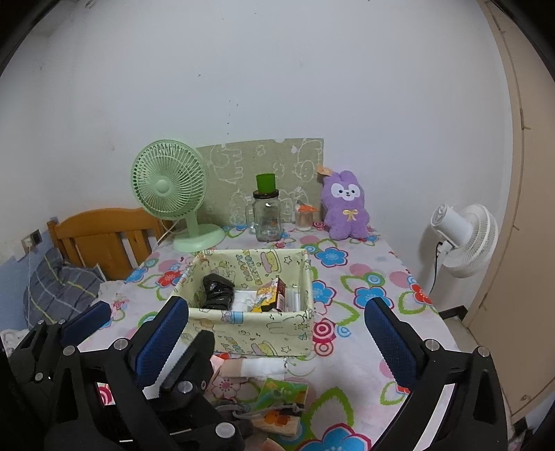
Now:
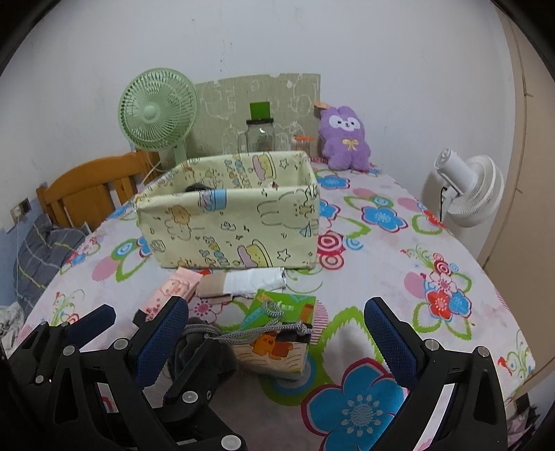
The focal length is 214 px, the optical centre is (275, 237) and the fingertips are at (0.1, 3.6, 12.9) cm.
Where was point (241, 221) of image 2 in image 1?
[254, 330]
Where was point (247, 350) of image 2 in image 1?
[261, 420]
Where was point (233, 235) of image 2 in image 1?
[248, 337]
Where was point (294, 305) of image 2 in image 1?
[292, 391]
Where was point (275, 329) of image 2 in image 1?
[279, 408]
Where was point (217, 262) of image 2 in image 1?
[235, 350]
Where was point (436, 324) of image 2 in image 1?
[400, 398]
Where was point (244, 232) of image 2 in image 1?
[256, 336]
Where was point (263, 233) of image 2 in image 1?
[271, 337]
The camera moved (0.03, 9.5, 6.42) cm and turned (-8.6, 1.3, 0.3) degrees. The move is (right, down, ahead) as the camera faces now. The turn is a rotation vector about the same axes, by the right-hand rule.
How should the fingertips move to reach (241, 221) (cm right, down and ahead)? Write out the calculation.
In image 1: (254, 330)
Lens distortion: too large to triangulate
Estimated depth ≈ 20.3 cm
Right of the camera = (x − centre x) × depth ÷ focal length = (241 − 275) × 20.3 ÷ 214 = -3.2 cm
Down from the camera = (y − centre y) × depth ÷ focal length = (221 − 237) × 20.3 ÷ 214 = -1.5 cm
From the fingertips = (right, down, depth) − fingertips = (-3.2, -1.5, 20.3) − (0.1, 3.6, 12.9) = (-3.3, -5.1, 7.4) cm
Is that point where the fingertips would close? no
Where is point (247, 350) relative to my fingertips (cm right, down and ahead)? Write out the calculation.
In image 1: (261, 420)
Lens distortion: too large to triangulate
Estimated depth ≈ 13.5 cm
Right of the camera ≈ -2.0 cm
Down from the camera ≈ 7.9 cm
From the fingertips = (right, down, depth) − fingertips = (-2.0, 7.9, 13.5) − (0.1, 3.6, 12.9) = (-2.1, 4.3, 0.6) cm
Is that point where the fingertips would close? no
